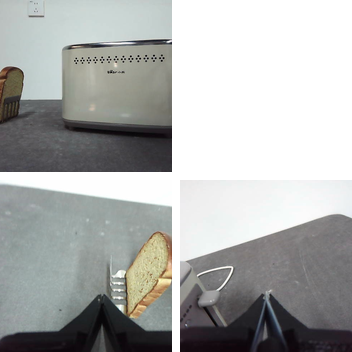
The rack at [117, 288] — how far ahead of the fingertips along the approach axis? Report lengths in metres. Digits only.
0.195
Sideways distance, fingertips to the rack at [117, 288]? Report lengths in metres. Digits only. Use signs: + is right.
+0.034
